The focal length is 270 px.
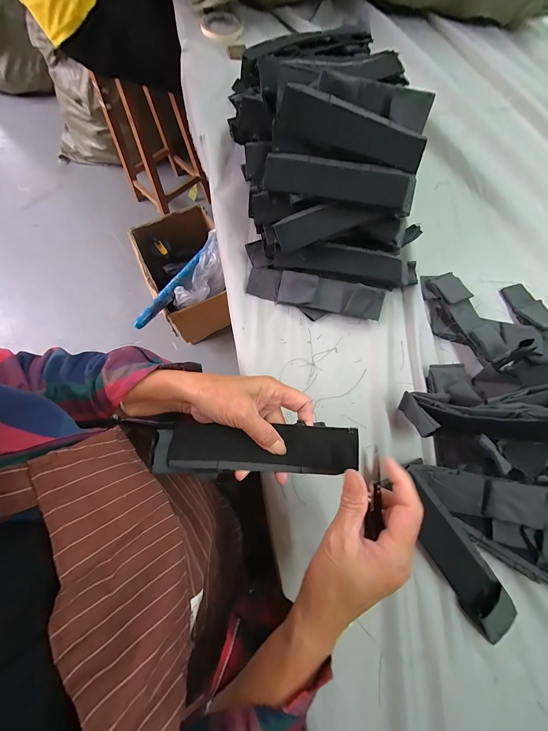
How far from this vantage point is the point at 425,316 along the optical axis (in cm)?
40.2

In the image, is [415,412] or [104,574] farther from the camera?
[415,412]

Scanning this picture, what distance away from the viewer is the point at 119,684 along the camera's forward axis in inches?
5.66

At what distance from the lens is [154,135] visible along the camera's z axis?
1.18 meters

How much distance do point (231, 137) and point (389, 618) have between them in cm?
75.7

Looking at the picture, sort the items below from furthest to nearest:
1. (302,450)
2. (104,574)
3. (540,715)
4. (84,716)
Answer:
(540,715), (302,450), (104,574), (84,716)

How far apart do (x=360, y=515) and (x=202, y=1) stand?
1.02m

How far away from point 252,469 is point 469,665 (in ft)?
1.08

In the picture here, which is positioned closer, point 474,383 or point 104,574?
point 104,574

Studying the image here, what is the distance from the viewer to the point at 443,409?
0.33 m

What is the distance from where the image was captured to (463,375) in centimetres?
36.2

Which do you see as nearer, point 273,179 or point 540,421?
point 540,421

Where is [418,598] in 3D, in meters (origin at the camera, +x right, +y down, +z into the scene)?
(0.168, 0.269, 0.314)

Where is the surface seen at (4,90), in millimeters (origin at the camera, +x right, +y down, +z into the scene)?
(-1514, -1543, 1523)

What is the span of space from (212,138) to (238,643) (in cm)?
74.1

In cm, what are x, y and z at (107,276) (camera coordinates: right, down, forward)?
(-85.9, -46.0, 140.1)

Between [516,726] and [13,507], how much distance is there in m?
0.51

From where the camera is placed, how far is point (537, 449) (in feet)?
1.04

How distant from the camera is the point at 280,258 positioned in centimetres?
40.7

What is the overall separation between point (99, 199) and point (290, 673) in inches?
72.88

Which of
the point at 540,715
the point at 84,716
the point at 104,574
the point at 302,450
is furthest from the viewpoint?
the point at 540,715

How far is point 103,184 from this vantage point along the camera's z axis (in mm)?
1395

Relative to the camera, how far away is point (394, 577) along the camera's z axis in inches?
7.54
